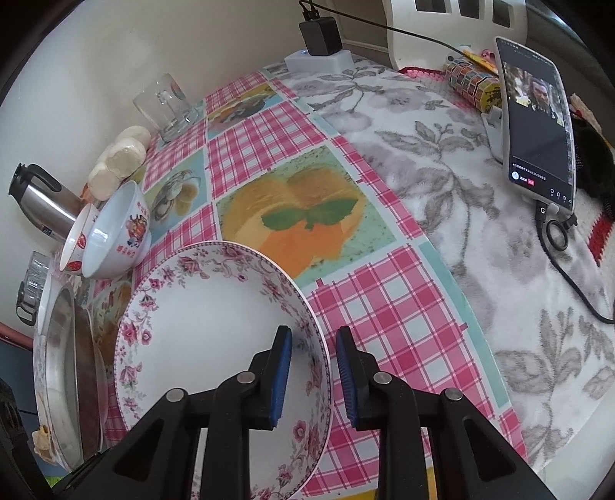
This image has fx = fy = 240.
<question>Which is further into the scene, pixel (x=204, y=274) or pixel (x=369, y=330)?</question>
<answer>pixel (x=204, y=274)</answer>
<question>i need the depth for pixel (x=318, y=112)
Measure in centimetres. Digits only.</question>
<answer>22.2</answer>
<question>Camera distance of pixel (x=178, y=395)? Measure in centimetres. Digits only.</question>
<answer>6.3</answer>
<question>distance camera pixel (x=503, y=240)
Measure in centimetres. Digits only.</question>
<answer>12.1</answer>
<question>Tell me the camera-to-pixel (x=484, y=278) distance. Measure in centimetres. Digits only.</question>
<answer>11.8</answer>
